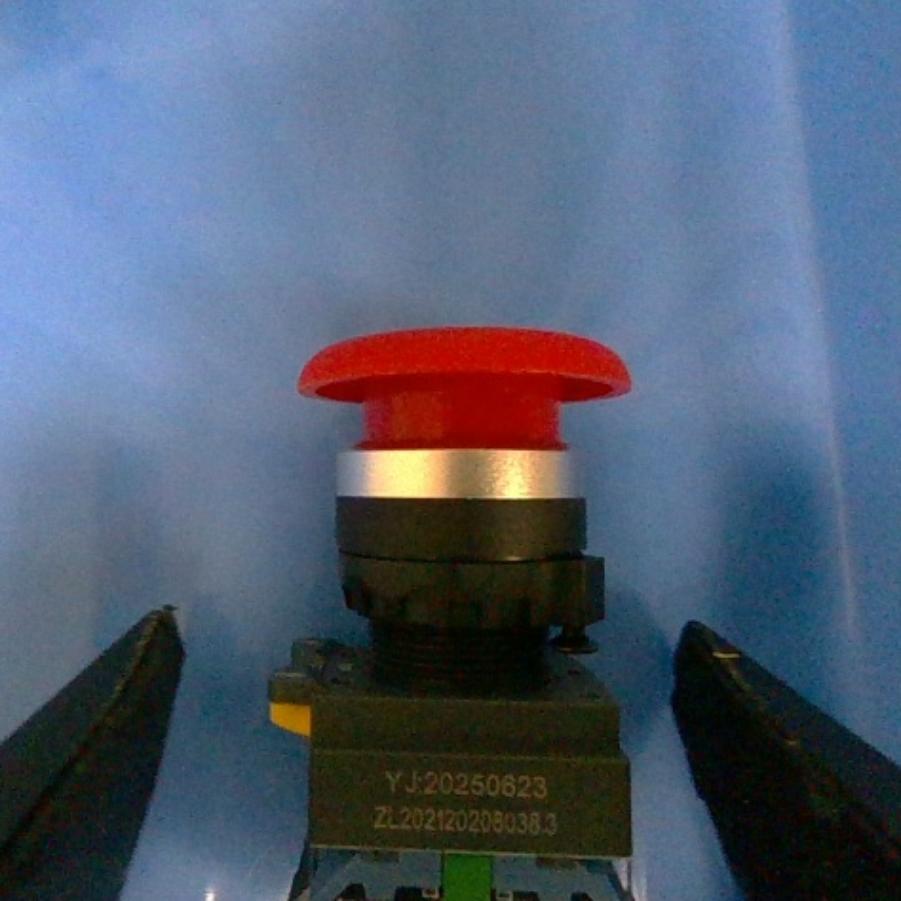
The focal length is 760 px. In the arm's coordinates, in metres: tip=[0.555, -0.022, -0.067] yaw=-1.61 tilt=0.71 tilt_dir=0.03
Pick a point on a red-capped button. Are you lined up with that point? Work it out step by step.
Red-capped button: at (464, 559)
Spot straight below the gripper: (411, 616)
Gap right in the image ≈ 0.006 m
Gap up in the image ≈ 0.006 m
Image right, in the arm's axes = (cos(yaw), sin(yaw)) = (cos(-1.61), sin(-1.61)) = (-0.039, -0.999)
Image up, in the arm's axes = (-sin(yaw), cos(yaw)) = (0.999, -0.039)
Move = gap right · image right + gap up · image up = 0.006 · (-0.039, -0.999) + 0.006 · (0.999, -0.039) = (0.006, -0.006) m
New position = tip + move = (0.555, -0.022) + (0.006, -0.006) = (0.561, -0.028) m
Distance to move = √(0.006² + (-0.006)²) = 0.008 m
Lined up (within 0.02 m)? 0.008 < 0.02, so yes
